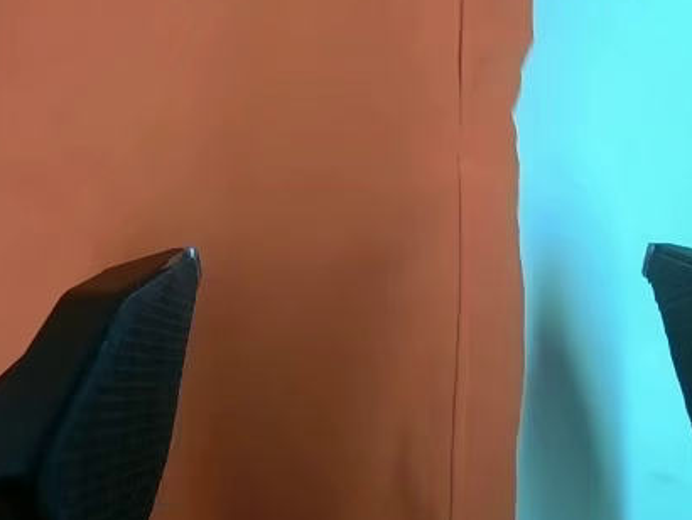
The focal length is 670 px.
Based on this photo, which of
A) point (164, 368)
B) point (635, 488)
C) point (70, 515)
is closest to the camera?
point (70, 515)

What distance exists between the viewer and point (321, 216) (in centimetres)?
11.0

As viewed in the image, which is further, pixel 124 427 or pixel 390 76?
pixel 390 76

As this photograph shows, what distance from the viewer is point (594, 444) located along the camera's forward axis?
0.118 m

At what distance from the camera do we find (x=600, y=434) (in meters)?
0.118

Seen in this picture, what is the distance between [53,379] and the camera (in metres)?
0.065

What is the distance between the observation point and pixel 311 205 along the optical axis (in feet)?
0.363

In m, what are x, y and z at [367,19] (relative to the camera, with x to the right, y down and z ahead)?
(0.004, -0.045, 0.123)

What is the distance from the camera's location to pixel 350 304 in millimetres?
109

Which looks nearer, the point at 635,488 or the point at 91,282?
the point at 91,282

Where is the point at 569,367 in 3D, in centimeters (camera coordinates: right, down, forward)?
(4.0, 1.9, 12.0)

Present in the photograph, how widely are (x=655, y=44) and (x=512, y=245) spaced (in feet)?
0.221

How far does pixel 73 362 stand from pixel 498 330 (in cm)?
7.3

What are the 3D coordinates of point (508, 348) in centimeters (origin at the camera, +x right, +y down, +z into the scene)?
(2.9, 1.5, 11.7)

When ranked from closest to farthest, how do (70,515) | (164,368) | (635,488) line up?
1. (70,515)
2. (164,368)
3. (635,488)

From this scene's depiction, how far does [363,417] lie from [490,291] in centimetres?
3.2

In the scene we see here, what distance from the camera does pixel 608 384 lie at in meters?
0.121

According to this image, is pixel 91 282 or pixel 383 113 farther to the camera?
pixel 383 113

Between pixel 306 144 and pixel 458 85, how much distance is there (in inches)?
1.30

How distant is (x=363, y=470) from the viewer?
0.102 m

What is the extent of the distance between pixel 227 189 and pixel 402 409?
0.149 ft

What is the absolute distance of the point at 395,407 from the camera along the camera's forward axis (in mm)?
106
